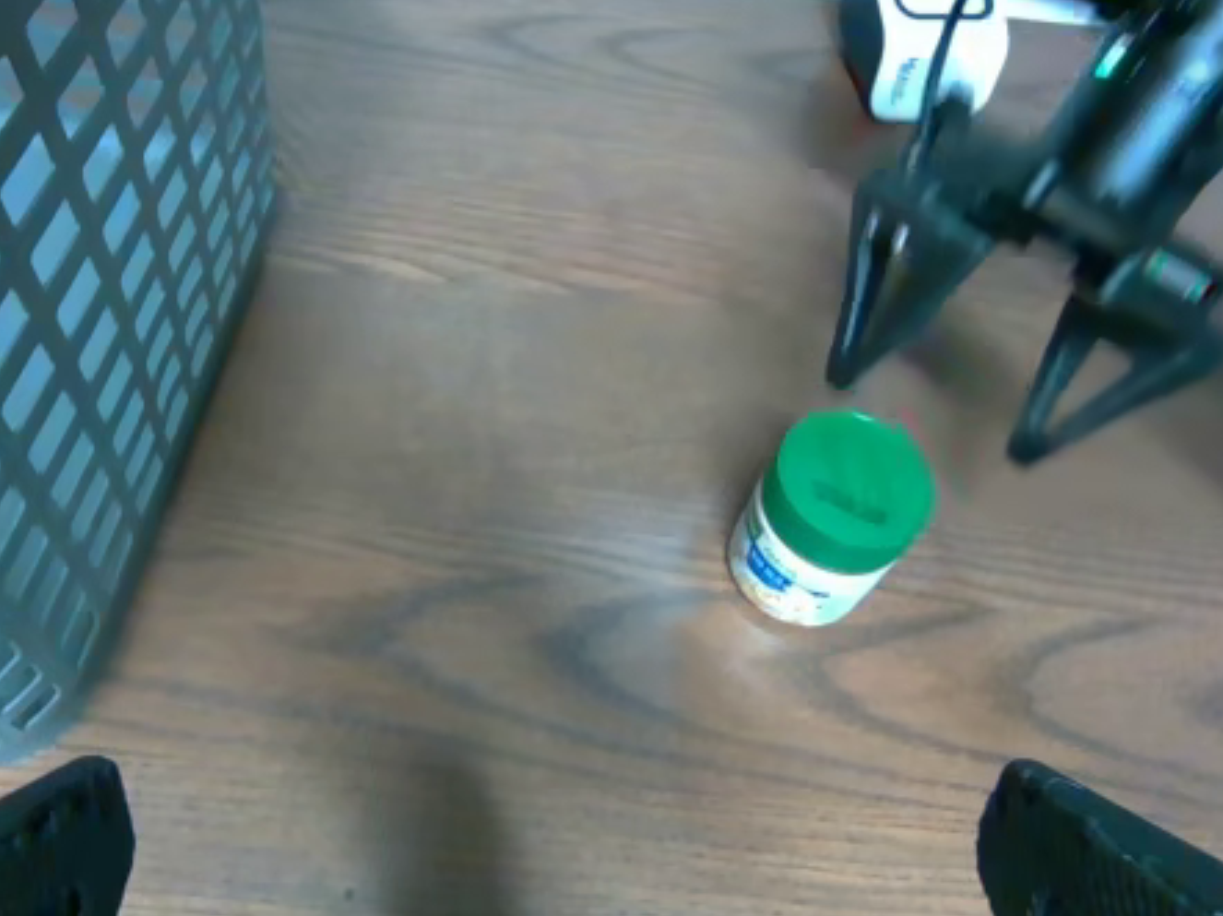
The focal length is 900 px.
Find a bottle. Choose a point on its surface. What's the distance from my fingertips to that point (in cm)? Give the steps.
Where the fingertips would meet: at (541, 808), depth ~ 9.5 cm
Bottle: at (834, 518), depth ~ 34.5 cm
Ahead = object depth - fingertip depth = 34.5 - 9.5 = 25.0 cm
Right of the fingertips ~ 11.0 cm
Down from the fingertips ~ -2.3 cm
Total distance = sqrt(ahead**2 + right**2 + down**2) = sqrt(25.0**2 + 11.0**2 + (-2.3)**2) = 27.4 cm
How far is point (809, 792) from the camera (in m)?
0.385
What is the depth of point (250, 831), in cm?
35.6
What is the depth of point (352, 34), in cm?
61.9
